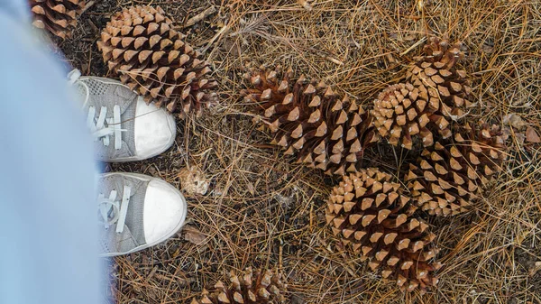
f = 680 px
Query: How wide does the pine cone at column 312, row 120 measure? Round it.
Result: 9 centimetres
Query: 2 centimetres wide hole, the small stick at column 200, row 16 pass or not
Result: yes
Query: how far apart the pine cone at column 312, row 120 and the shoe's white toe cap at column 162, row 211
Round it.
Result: 22 centimetres
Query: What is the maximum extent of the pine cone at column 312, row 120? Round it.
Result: 16 centimetres
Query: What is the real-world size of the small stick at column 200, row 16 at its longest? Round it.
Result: 5 centimetres
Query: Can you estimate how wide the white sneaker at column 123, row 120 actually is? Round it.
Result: 9 centimetres
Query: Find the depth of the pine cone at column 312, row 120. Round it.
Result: 76 centimetres
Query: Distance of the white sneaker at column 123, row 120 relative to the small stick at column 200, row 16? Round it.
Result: 16 centimetres
